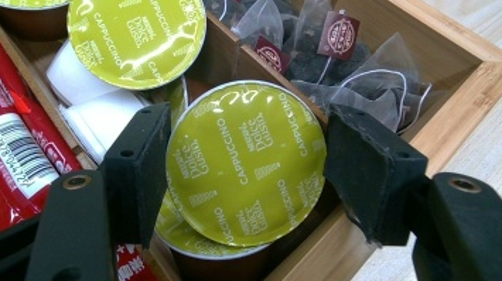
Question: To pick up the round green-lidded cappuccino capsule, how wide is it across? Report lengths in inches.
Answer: 1.8 in.

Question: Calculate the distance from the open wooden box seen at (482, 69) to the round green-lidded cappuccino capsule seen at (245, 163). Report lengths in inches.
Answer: 4.0 in.

